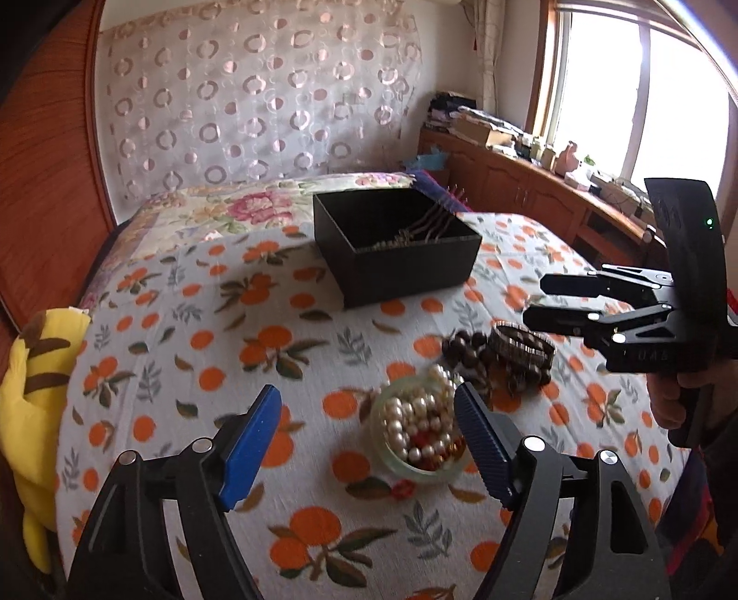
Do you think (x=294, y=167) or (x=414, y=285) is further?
(x=294, y=167)

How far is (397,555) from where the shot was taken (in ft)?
0.357

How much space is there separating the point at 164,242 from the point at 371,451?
0.959m

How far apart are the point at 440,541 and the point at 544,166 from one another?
191.9cm

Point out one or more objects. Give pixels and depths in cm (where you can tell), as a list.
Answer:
- orange-print bedspread [193, 323]: 21.3 cm
- black box [396, 246]: 21.0 cm
- pearl strand [422, 417]

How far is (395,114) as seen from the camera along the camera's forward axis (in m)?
1.765

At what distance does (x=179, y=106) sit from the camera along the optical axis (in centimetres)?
117.1

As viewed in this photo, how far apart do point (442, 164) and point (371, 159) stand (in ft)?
1.858

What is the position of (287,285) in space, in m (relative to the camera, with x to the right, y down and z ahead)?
(-0.075, -0.026, 0.255)

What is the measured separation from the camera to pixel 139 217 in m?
0.856

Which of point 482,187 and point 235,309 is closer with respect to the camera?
point 235,309

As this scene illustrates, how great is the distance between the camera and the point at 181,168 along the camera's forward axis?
1478mm

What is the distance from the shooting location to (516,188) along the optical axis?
1.326m

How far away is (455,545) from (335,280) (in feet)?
0.772

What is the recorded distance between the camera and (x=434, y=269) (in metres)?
0.244

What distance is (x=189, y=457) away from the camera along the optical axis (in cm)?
6.1

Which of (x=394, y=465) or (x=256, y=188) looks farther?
(x=256, y=188)

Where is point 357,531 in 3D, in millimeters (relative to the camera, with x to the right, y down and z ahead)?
(-6, 116, 119)
